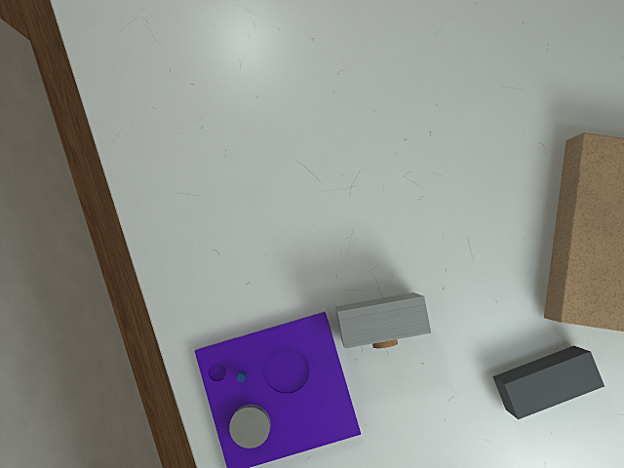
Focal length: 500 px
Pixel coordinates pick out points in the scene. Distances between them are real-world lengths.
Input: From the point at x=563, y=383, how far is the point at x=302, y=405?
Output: About 10 inches
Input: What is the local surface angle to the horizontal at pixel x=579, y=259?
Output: About 0 degrees
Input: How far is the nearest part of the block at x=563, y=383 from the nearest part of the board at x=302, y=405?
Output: About 6 inches
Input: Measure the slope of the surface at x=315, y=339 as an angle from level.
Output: About 0 degrees
